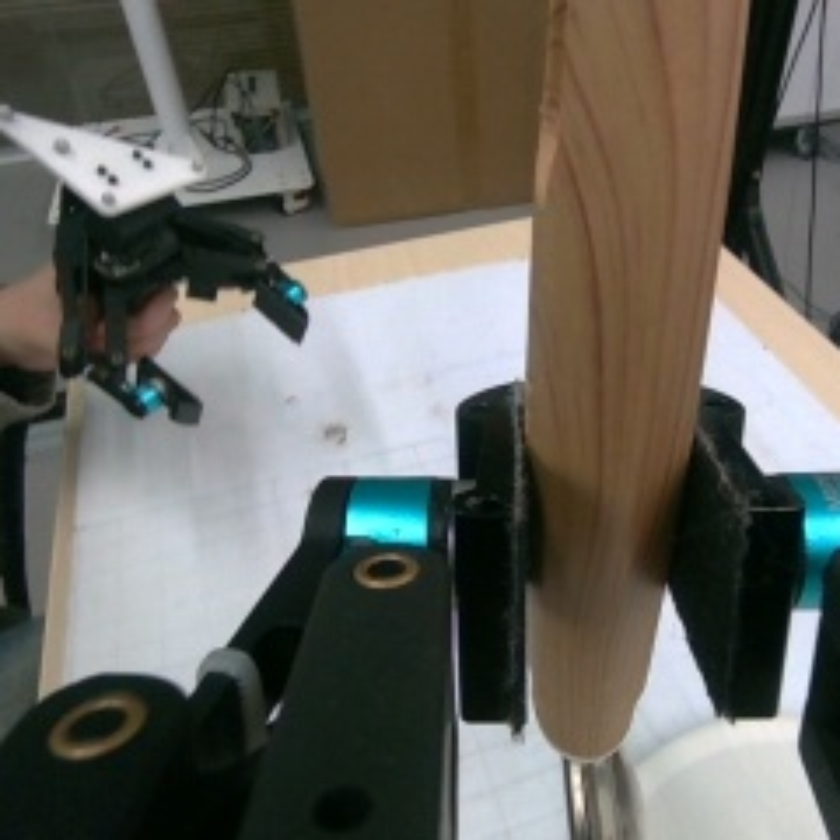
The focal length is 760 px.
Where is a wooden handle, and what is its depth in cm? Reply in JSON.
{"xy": [624, 334], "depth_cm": 7.9}
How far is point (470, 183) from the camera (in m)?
2.064
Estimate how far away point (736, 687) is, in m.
0.083
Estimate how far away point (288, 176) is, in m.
2.072
